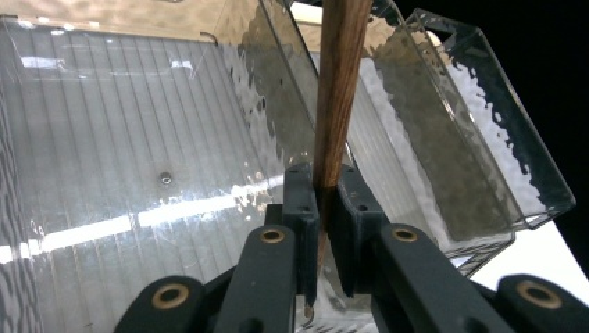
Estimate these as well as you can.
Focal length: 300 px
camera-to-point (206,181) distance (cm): 21.6
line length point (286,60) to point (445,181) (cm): 20.6
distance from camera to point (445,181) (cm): 30.3
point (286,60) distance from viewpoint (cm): 20.1
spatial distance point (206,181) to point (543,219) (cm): 33.4
